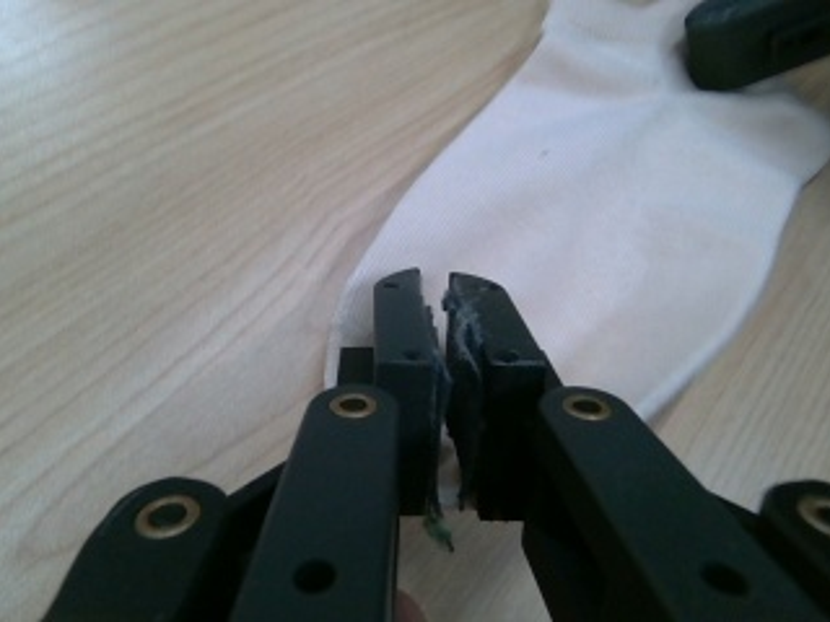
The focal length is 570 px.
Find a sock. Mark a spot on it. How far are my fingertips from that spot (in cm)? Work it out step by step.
Where the fingertips would meet: at (426, 348), depth: about 11.4 cm
Sock: at (605, 195), depth: about 14.3 cm
Forward = object depth - fingertip depth = 14.3 - 11.4 = 2.9 cm
Right of the fingertips: about 4.8 cm
Down from the fingertips: about -3.7 cm
Distance = sqrt(forward^2 + right^2 + down^2) = sqrt(2.9^2 + 4.8^2 + (-3.7)^2) = 6.7 cm
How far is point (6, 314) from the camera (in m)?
0.099
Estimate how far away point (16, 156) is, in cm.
11.4
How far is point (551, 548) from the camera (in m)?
0.071
